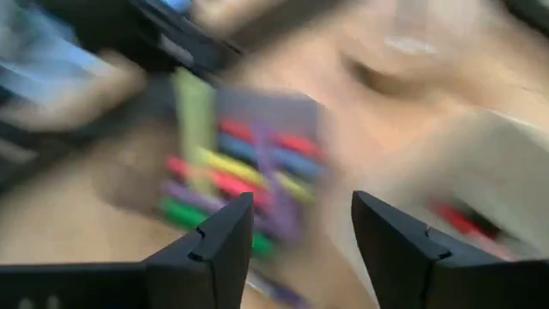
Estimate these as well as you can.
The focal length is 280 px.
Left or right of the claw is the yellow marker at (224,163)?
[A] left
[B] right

[A] left

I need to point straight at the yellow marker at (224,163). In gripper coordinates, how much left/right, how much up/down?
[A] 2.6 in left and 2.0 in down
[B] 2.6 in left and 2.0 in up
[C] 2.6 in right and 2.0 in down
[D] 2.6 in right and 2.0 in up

[A] 2.6 in left and 2.0 in down

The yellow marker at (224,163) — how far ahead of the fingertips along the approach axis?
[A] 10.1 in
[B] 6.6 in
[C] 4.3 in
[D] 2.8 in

[B] 6.6 in

